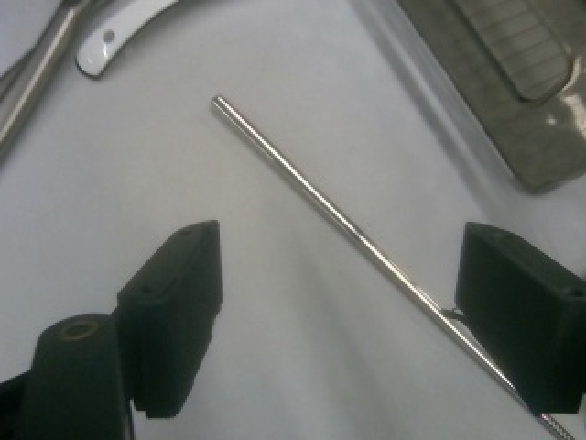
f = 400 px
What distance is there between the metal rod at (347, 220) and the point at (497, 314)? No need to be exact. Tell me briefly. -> Somewhere around 10 cm.
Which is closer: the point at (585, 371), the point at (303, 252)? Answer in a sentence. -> The closer one is the point at (585, 371).
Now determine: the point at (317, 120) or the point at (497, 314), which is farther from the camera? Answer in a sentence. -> I think the point at (317, 120).
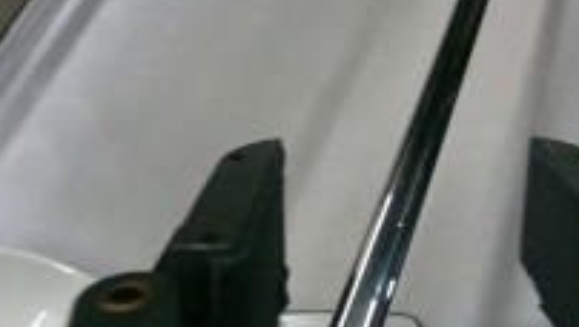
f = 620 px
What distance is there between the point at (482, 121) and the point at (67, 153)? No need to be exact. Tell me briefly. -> Somewhere around 13 cm.
